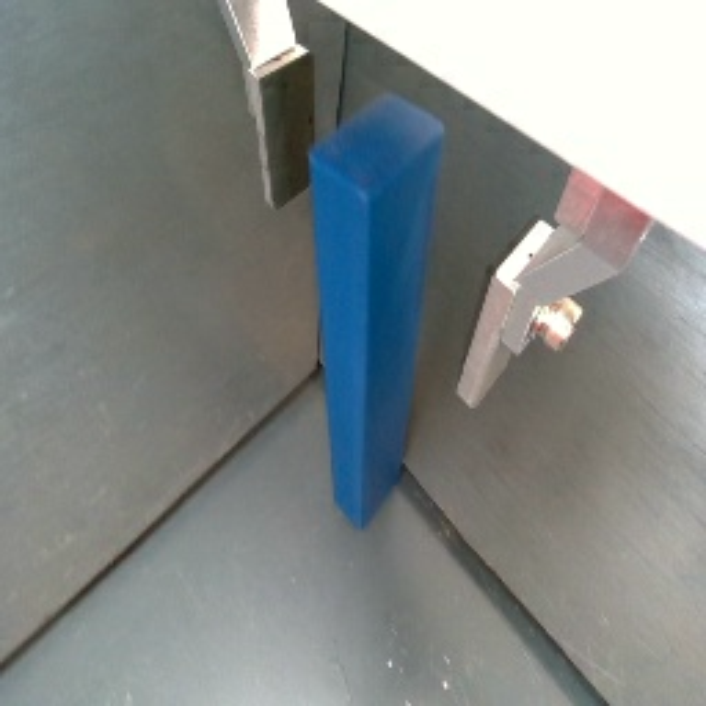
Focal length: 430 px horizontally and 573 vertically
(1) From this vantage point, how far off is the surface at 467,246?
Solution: 21.0 cm
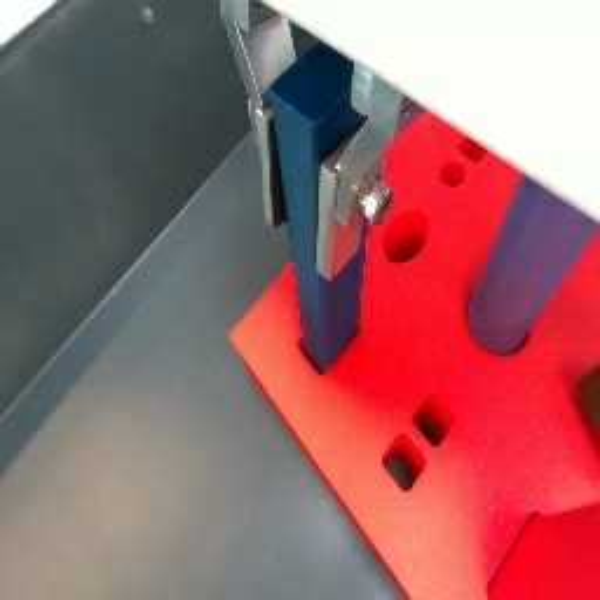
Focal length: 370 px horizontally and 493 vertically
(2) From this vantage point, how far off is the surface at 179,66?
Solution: 31.8 cm
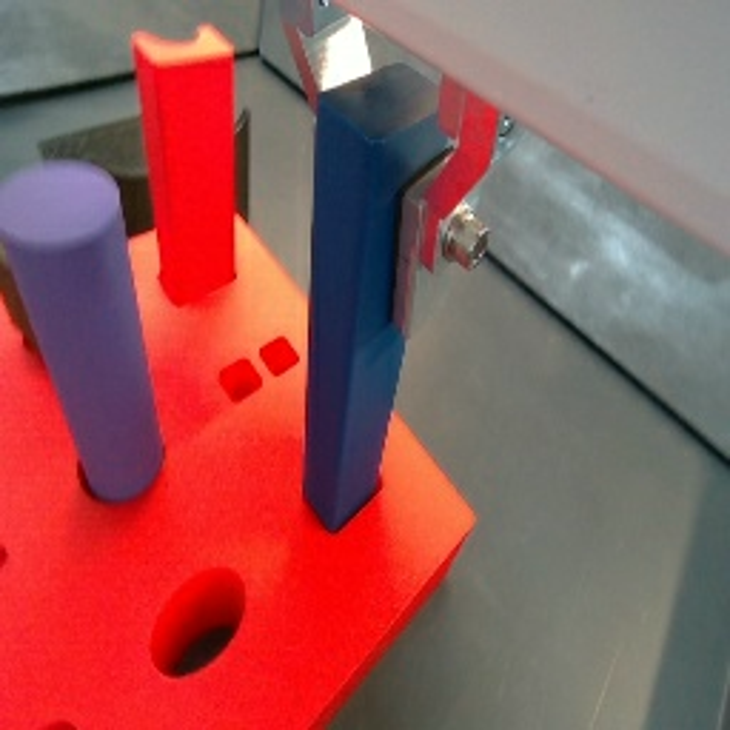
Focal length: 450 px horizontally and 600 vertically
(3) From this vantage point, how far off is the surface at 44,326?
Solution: 14.3 cm
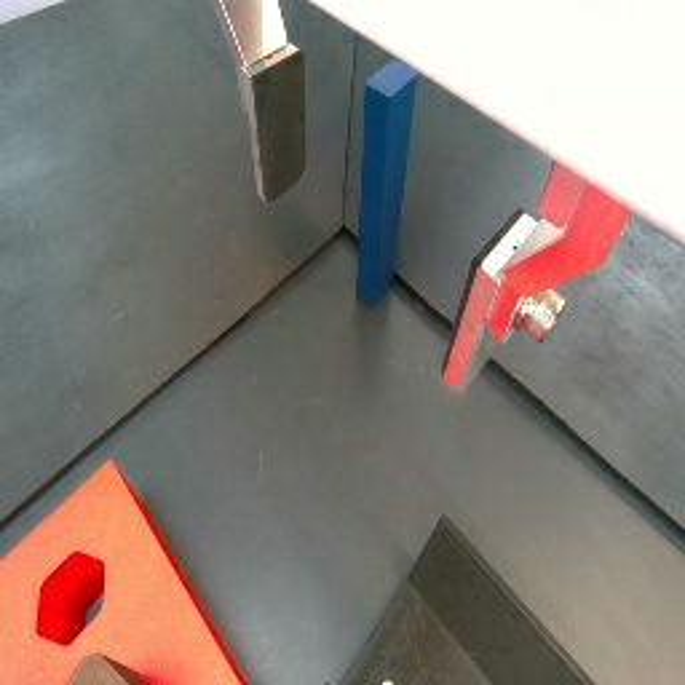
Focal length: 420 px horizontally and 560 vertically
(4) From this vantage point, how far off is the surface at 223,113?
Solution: 34.8 cm
